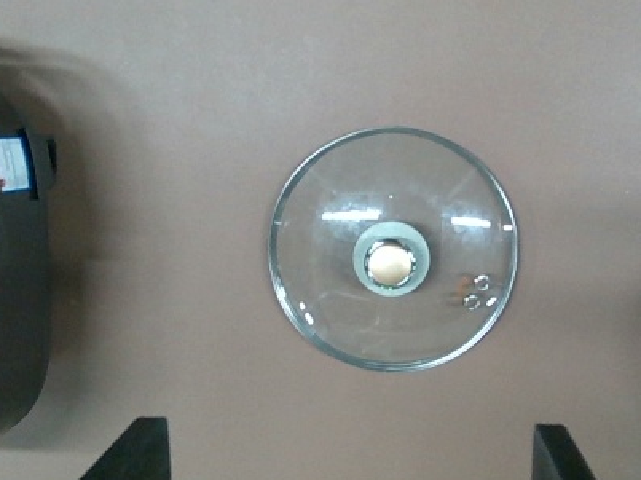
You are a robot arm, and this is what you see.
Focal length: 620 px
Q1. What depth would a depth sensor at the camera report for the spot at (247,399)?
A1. 65 cm or so.

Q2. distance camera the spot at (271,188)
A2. Around 61 cm.

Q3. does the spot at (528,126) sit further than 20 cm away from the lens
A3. yep

